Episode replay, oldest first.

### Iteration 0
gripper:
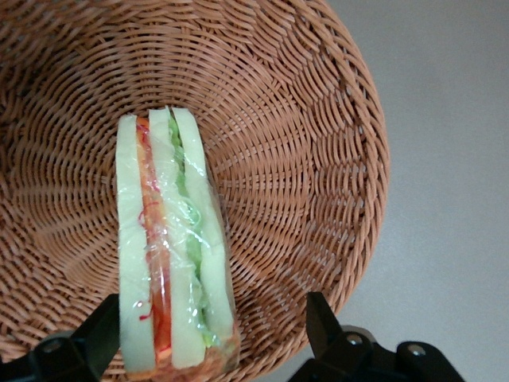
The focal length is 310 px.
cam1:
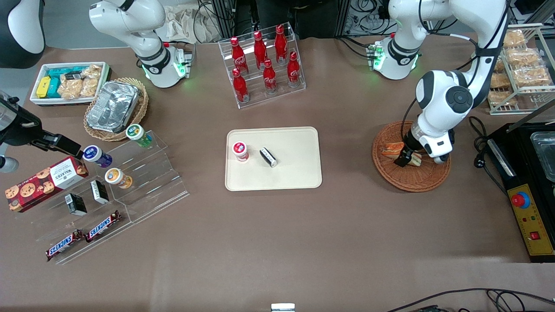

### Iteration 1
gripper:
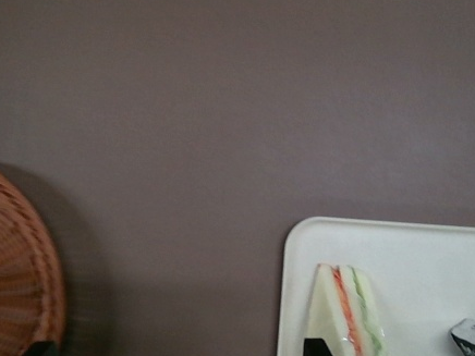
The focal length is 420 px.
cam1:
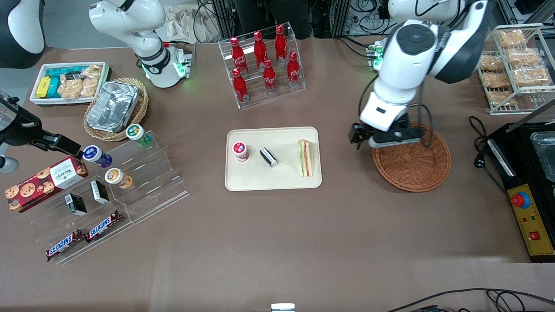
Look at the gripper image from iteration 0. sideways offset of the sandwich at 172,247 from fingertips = left 27 mm
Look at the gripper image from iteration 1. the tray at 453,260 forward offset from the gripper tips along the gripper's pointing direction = 256 mm
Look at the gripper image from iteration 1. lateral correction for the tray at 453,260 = right
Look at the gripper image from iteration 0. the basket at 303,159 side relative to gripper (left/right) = right
